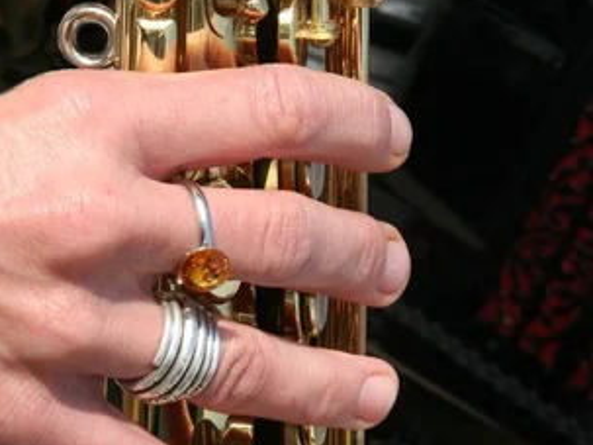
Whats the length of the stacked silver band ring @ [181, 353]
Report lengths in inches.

0.8 in

